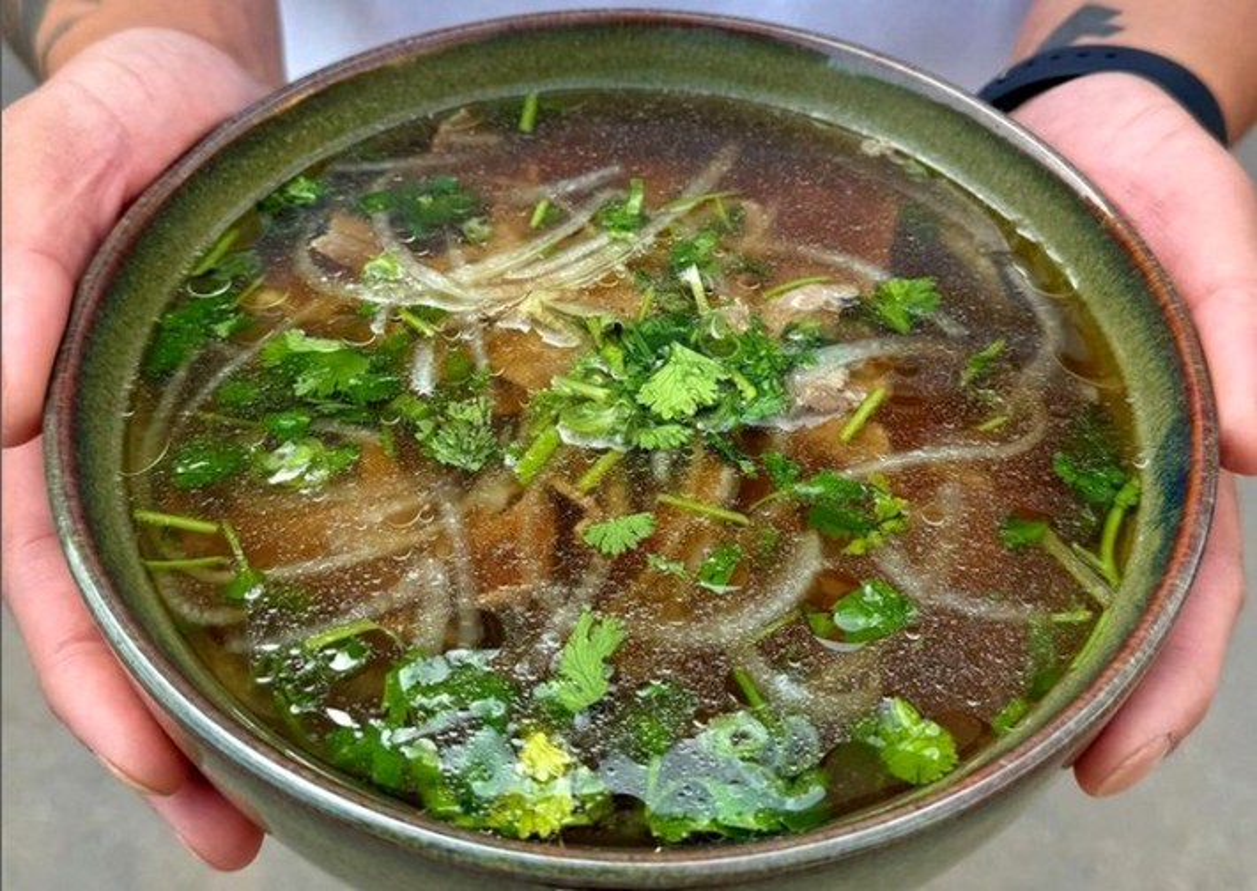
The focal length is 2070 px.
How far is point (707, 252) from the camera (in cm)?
44.8
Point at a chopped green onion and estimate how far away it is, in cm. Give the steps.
Location: (186, 564)
Opposite edges: (144, 565), (231, 560)
Apparent size = sqrt((231 - 144)**2 + (565 - 560)**2) = 87 px
True size ~ 1.6 cm
Distance from the camera = focal length * true size / apparent size = 2070 * 1.6 / 87 = 38.1 cm
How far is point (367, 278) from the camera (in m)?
0.440
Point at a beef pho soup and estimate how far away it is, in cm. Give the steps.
Location: (631, 468)
Opposite edges: (128, 447), (1133, 496)
Apparent size = sqrt((1133 - 128)**2 + (496 - 447)**2) = 1006 px
True size ~ 19.6 cm
Distance from the camera = focal length * true size / apparent size = 2070 * 19.6 / 1006 = 40.3 cm
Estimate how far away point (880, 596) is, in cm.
38.6
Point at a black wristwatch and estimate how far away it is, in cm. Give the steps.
Location: (1105, 61)
Opposite edges: (983, 87), (1211, 92)
Apparent size = sqrt((1211 - 983)**2 + (92 - 87)**2) = 228 px
True size ~ 5.9 cm
Distance from the camera = focal length * true size / apparent size = 2070 * 5.9 / 228 = 53.6 cm
